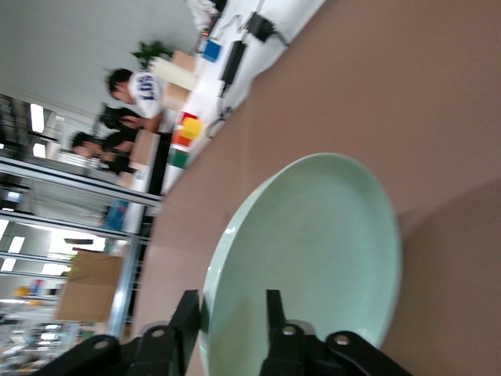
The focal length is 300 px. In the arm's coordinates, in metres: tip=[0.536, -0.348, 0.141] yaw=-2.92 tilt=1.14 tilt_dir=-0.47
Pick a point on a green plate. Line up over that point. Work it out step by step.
Green plate: pixel (313, 258)
Spot straight below the gripper: (239, 306)
Error right in the picture ≈ 0.006 m
Error up in the picture ≈ 0.034 m
Picture right, in the arm's axes = (cos(yaw), sin(yaw)) = (cos(-2.92), sin(-2.92)) = (-0.976, -0.220)
Picture up, in the arm's axes = (-sin(yaw), cos(yaw)) = (0.220, -0.976)
Move = error right * picture right + error up * picture up = 0.006 * (-0.976, -0.220) + 0.034 * (0.220, -0.976) = (0.002, -0.035) m
Target = tip + move = (0.536, -0.348) + (0.002, -0.035) = (0.538, -0.383) m
Length of the move = sqrt(0.002^2 + (-0.035)^2) = 0.035 m
Lined up before the move (within 0.02 m)? 0.035 >= 0.02, so no
